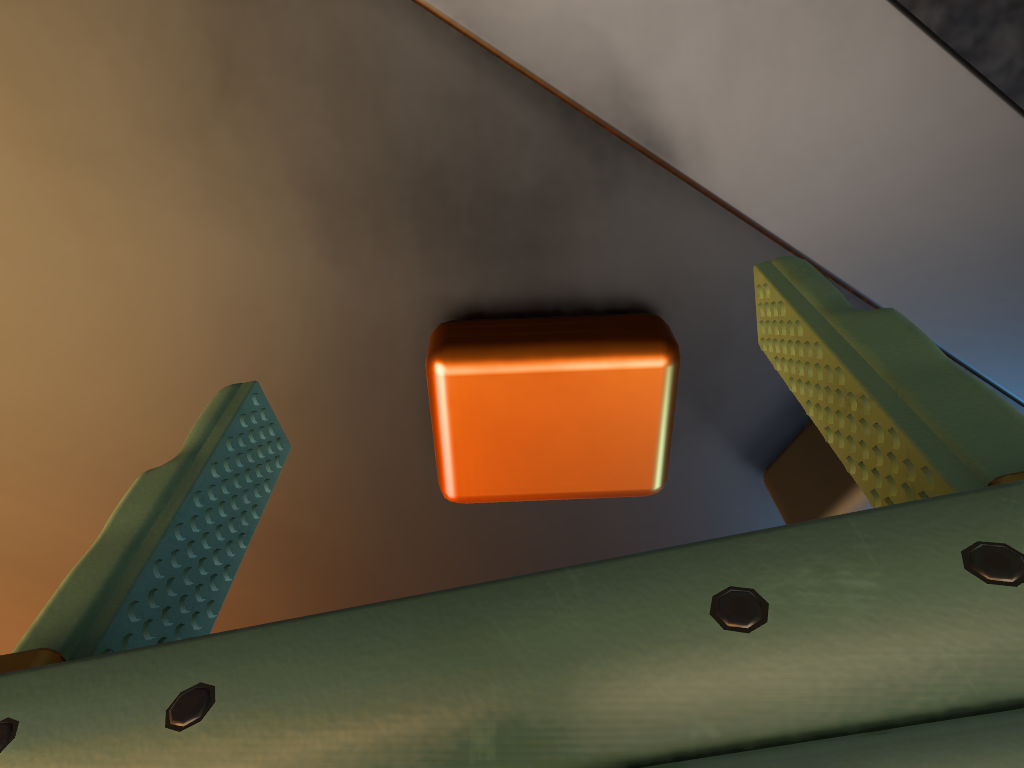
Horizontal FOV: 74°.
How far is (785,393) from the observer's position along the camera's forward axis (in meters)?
0.252

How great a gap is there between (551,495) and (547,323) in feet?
0.199

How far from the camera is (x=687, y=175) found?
7.09 inches

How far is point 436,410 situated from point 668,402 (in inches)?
2.95

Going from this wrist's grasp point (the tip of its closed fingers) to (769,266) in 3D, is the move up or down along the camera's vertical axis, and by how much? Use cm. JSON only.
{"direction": "up", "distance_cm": 1.9}

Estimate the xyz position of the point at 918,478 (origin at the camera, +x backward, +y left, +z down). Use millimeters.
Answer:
(-86, -51, 12)

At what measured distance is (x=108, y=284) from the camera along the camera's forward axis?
223mm

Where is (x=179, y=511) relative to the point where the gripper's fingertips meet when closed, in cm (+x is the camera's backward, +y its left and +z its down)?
(3.7, 5.6, 2.7)

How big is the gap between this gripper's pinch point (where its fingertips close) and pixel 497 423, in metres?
0.070

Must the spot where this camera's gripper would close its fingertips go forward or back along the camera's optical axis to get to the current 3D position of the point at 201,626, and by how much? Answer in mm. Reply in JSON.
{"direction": "back", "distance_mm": 39}

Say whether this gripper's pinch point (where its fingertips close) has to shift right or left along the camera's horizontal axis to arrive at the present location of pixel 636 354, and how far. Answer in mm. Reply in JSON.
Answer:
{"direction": "right", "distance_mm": 40}

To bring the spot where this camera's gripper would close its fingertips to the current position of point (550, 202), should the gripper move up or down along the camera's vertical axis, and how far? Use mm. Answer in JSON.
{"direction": "up", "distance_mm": 52}

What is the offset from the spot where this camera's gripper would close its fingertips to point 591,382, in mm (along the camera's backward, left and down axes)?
(-60, -26, 5)

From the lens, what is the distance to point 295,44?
188mm

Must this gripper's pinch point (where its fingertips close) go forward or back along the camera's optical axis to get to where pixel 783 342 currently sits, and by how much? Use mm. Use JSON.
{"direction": "back", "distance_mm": 22}

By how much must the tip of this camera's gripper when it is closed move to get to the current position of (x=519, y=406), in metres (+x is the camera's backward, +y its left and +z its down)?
(-0.064, -0.004, 0.012)

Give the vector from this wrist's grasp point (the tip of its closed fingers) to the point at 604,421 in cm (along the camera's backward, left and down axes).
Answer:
(-6.8, -3.2, 1.7)

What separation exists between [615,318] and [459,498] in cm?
8.2

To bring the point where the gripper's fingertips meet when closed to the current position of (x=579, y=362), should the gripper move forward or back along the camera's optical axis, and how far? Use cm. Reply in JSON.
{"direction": "forward", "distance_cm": 5.7}

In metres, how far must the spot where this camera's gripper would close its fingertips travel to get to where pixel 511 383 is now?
0.060
